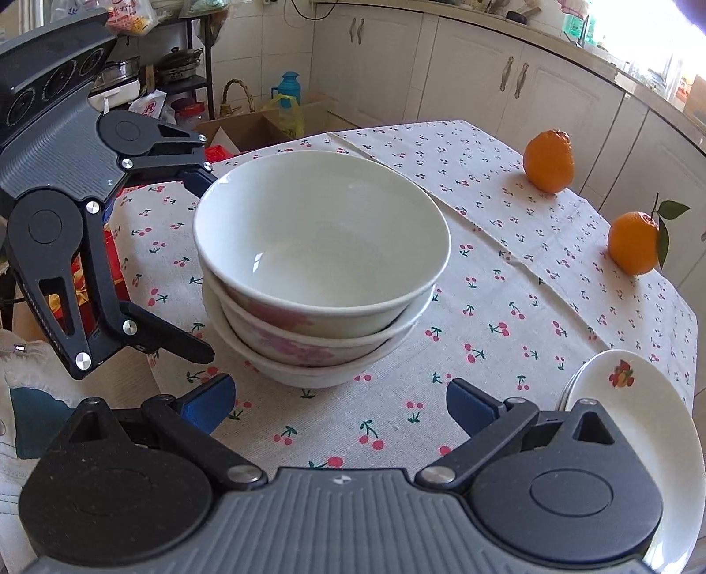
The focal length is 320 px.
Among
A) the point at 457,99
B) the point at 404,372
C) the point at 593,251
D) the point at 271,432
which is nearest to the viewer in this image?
the point at 271,432

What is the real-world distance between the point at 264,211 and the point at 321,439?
0.121m

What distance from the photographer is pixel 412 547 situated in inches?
1.48

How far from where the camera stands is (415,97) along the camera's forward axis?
1188 millimetres

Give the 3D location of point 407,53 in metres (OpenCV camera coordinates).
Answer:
(0.281, -1.057, 1.079)

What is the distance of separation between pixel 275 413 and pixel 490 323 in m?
0.164

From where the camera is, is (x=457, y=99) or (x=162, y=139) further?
(x=457, y=99)

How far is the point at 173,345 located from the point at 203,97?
155.4cm

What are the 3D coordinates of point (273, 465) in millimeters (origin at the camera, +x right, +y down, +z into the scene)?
(-34, 83, 150)

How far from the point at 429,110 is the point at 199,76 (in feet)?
3.484

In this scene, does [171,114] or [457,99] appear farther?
[457,99]

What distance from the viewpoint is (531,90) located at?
78.5 cm

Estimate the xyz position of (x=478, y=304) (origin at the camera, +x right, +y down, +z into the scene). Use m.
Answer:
(0.105, 0.001, 0.238)

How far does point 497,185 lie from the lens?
1.227ft

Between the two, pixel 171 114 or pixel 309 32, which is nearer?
pixel 171 114

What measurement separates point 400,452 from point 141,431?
13.1 cm

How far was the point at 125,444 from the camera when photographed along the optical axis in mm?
57

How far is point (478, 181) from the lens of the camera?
1.219ft

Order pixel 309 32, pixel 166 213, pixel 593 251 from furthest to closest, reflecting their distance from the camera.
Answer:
1. pixel 309 32
2. pixel 593 251
3. pixel 166 213

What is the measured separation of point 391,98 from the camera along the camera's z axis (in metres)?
1.295

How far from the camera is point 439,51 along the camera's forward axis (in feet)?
3.180

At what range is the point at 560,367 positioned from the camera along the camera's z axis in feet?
0.687

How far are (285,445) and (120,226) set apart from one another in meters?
0.251
